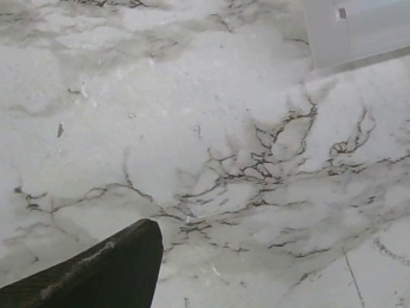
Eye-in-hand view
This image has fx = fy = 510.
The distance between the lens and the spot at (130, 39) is 24.8 centimeters.
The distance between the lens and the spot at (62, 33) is 25.3 centimeters.
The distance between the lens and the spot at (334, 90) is 23.2 centimeters.
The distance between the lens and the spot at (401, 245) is 23.4 centimeters.
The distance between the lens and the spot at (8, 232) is 27.0 centimeters.
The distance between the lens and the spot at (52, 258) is 26.8 centimeters.
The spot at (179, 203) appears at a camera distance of 25.3 centimeters.
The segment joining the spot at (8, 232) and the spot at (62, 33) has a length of 9.9 centimeters.
